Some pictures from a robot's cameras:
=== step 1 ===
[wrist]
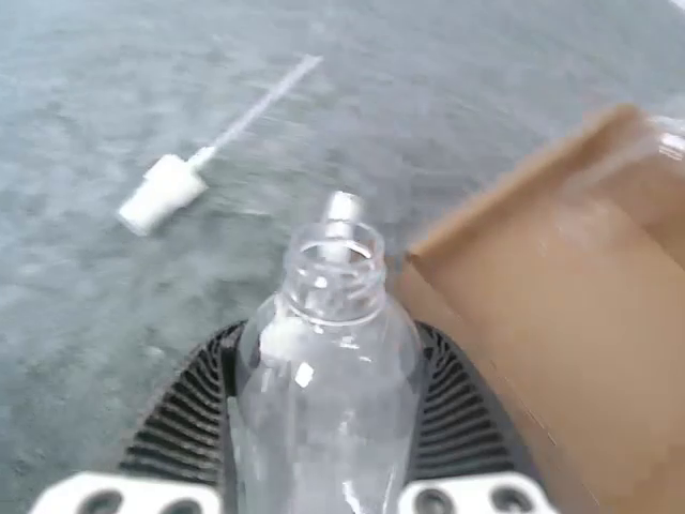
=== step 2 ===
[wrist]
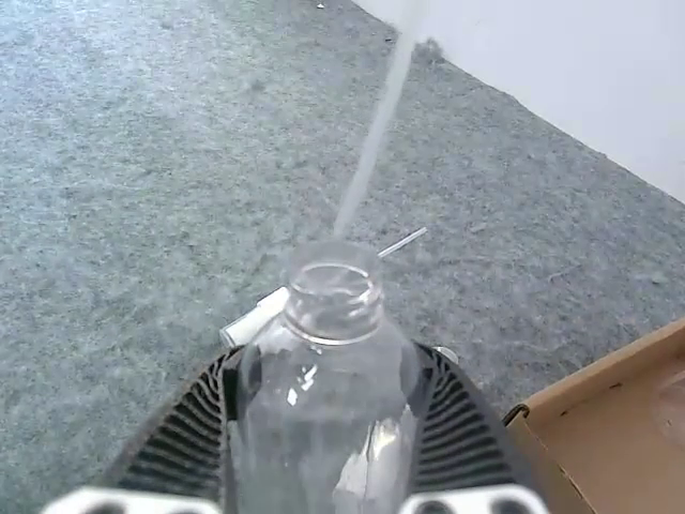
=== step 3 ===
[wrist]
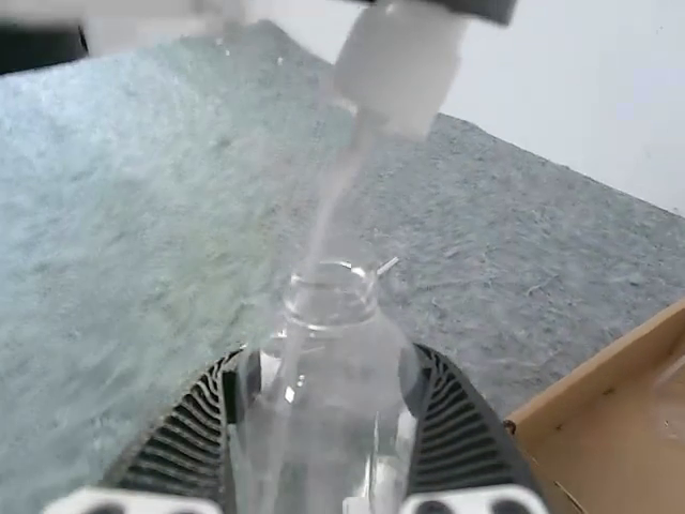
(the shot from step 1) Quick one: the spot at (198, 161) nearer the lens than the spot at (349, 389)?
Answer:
no
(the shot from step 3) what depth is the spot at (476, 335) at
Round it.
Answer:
11 inches
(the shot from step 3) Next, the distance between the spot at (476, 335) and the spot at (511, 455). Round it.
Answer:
8 inches
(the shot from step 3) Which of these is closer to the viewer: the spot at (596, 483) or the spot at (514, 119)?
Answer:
the spot at (596, 483)
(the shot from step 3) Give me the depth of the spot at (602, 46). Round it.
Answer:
14 inches
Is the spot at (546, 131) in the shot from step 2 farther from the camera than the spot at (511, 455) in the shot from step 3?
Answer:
yes
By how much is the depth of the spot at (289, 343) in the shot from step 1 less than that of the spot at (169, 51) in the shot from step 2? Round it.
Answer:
11 inches
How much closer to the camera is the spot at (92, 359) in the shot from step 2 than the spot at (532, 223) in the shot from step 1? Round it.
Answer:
2 inches
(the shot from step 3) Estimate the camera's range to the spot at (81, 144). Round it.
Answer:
14 inches
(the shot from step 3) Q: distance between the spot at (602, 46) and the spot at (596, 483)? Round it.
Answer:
12 inches
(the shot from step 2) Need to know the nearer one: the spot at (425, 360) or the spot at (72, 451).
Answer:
the spot at (425, 360)
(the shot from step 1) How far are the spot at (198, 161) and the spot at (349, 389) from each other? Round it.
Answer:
8 inches
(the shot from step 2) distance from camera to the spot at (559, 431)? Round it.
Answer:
9 inches
